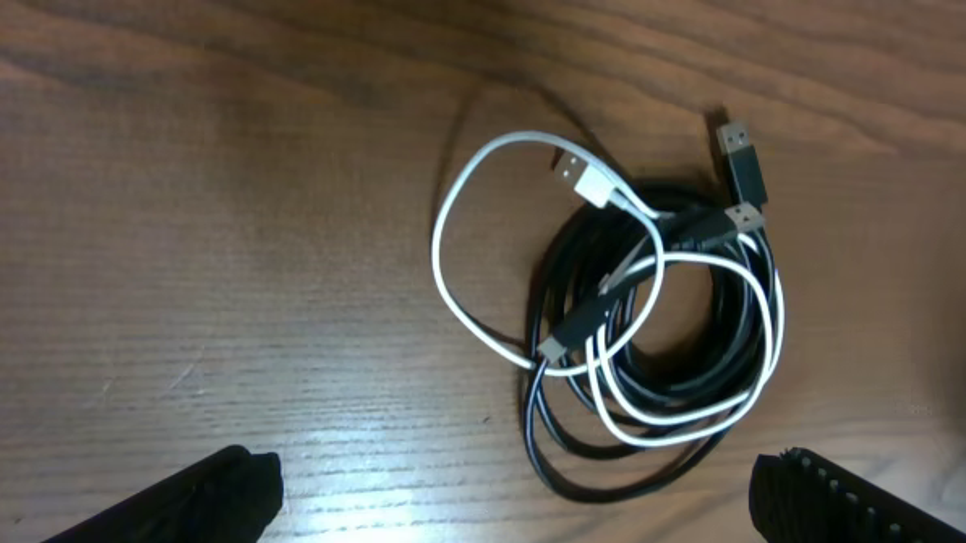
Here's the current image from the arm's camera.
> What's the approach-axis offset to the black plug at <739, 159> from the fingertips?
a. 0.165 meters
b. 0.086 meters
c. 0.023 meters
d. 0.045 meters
a
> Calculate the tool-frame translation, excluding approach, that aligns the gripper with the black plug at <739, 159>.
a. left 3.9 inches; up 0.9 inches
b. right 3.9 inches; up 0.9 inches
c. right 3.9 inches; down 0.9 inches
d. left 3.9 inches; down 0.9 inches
b
